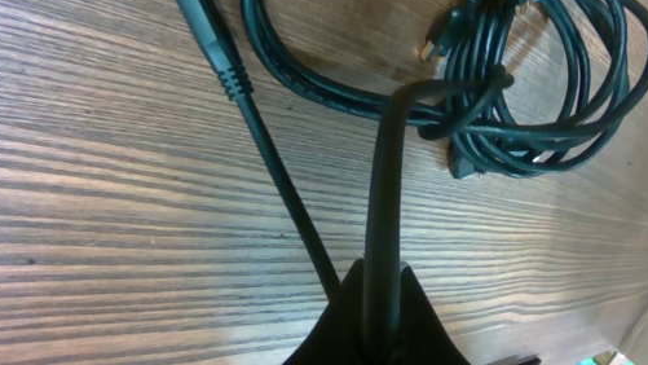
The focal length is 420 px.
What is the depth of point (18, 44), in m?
0.123
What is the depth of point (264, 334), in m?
0.240
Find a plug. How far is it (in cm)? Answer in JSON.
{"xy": [195, 0], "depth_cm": 13.7}
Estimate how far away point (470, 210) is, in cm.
29.5
